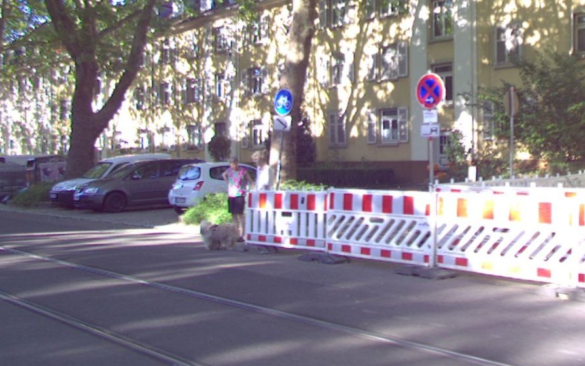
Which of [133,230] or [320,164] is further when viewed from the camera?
[320,164]

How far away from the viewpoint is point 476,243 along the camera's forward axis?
950 centimetres

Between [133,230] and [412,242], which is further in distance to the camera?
[133,230]

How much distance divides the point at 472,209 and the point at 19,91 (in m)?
65.3

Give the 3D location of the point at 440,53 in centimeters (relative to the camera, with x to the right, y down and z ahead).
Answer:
(635, -542, 2732)

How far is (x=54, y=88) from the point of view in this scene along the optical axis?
2393 inches

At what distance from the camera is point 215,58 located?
4087cm

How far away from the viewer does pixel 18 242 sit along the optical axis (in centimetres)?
1361

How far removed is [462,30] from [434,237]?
18.2m

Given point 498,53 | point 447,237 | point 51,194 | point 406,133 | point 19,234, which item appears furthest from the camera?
point 406,133

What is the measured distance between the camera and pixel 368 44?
101ft

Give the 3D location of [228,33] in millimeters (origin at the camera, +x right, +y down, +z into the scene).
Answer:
(-3699, -8600, 39683)

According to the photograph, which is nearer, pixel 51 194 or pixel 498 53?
pixel 51 194

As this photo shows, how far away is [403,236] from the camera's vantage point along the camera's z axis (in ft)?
41.3

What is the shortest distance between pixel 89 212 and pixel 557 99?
622 inches

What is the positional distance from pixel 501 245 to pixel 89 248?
726 centimetres

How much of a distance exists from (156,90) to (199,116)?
5.68 metres

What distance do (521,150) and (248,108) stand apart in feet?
66.8

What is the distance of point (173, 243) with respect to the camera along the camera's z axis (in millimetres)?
12939

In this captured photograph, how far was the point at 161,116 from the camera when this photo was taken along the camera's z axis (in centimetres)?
4652

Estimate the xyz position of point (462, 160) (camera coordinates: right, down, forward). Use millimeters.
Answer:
(6669, -839, 25003)

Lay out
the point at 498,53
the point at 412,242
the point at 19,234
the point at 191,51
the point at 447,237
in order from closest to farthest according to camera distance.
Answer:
1. the point at 447,237
2. the point at 412,242
3. the point at 19,234
4. the point at 498,53
5. the point at 191,51

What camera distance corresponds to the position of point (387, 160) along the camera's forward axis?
98.7 feet
